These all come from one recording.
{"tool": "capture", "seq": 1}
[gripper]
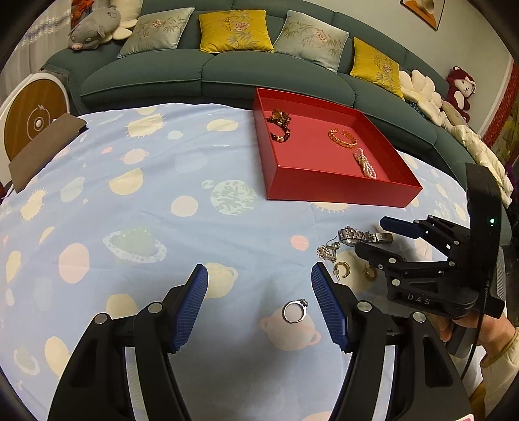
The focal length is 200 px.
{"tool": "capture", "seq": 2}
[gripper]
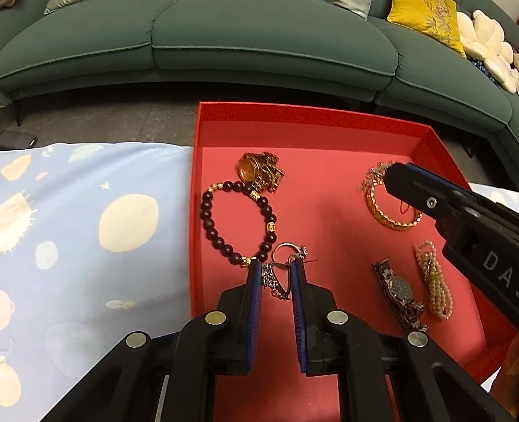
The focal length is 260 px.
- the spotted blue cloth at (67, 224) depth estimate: 17 cm
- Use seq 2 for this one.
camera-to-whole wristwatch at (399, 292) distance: 16 cm
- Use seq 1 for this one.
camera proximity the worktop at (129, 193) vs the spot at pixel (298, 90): the worktop at (129, 193)
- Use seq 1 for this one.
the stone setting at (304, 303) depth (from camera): 16 cm
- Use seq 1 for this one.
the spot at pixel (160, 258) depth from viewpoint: 16 cm
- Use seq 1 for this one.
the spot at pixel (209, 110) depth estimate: 33 cm
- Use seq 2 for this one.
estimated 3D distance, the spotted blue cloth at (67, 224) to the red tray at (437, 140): 35 cm
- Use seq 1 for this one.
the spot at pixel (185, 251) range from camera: 17 cm
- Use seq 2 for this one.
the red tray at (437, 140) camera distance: 22 cm
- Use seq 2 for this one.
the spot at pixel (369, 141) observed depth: 24 cm
